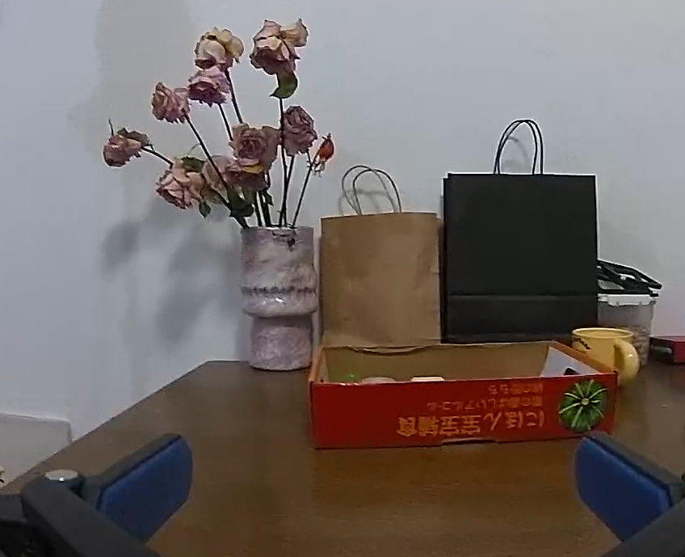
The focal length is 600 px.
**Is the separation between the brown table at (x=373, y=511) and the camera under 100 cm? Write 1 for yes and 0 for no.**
1

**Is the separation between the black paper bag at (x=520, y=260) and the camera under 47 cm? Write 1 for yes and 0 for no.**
0

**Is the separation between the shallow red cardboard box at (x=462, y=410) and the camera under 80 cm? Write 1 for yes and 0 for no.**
1

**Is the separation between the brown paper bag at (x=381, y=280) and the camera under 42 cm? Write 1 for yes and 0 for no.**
0

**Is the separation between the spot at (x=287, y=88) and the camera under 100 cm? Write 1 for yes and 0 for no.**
1

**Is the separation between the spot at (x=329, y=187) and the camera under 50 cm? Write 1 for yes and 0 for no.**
0

